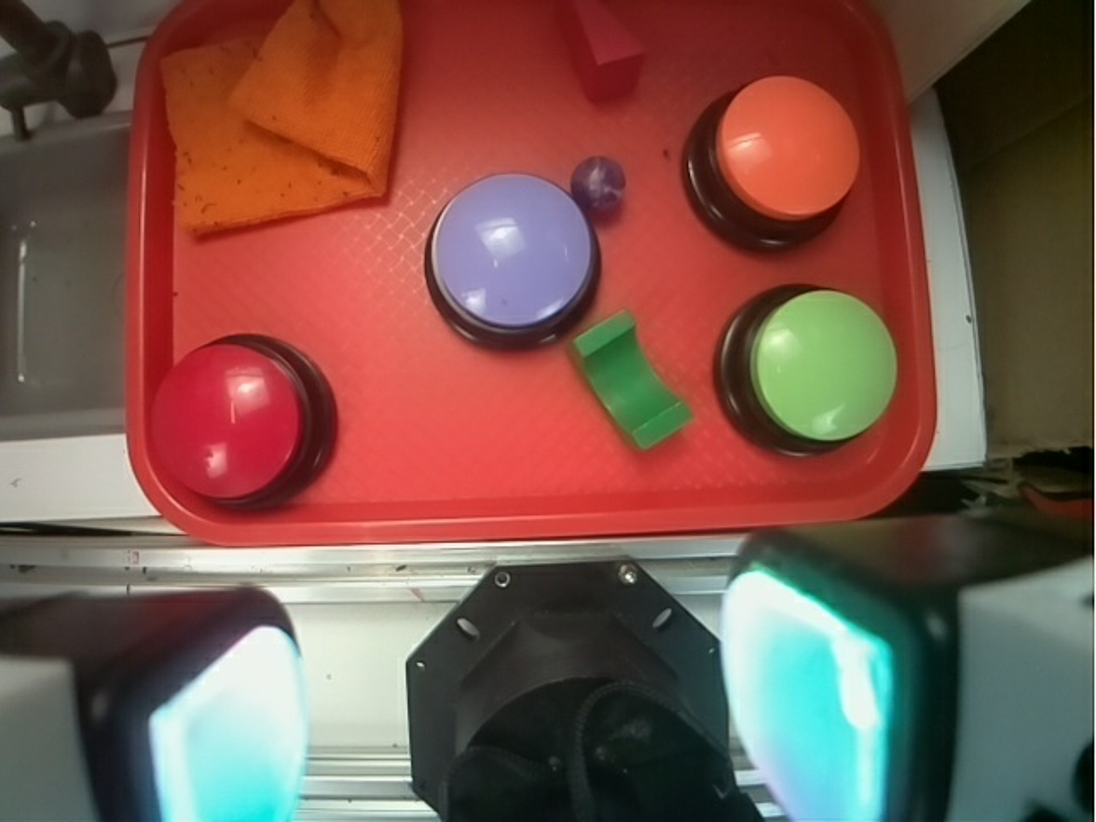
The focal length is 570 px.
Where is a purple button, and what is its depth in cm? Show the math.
Pixel: (512, 254)
Opposite edges: (512, 173), (512, 343)
Size in pixels = 343 - 173 = 170 px
Physical size: about 7.9 cm
Distance from the camera = focal length * physical size / size in pixels = 570 * 7.9 / 170 = 26.5 cm
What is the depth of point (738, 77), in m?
0.299
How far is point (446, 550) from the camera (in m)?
0.280
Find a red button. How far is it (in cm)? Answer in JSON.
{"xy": [233, 420], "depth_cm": 24.9}
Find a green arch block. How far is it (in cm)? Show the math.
Pixel: (631, 381)
Opposite edges: (594, 325), (665, 438)
Size in pixels = sqrt((665 - 594)^2 + (438 - 325)^2) = 133 px
Physical size: about 6.2 cm
Distance from the camera = focal length * physical size / size in pixels = 570 * 6.2 / 133 = 26.6 cm
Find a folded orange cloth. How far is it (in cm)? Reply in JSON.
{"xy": [291, 105], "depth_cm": 27.5}
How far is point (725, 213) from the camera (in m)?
0.280
